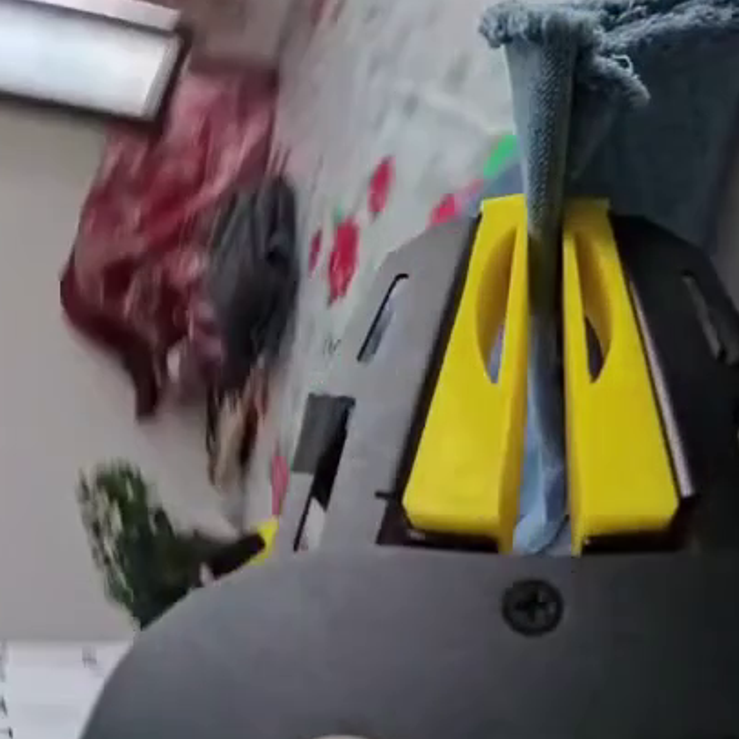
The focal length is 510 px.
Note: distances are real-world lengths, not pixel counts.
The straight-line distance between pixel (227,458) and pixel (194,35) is one hundred fifty-nine centimetres.
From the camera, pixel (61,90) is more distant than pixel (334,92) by seventy centimetres.
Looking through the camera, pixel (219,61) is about one hundred eighty-seven centimetres away.
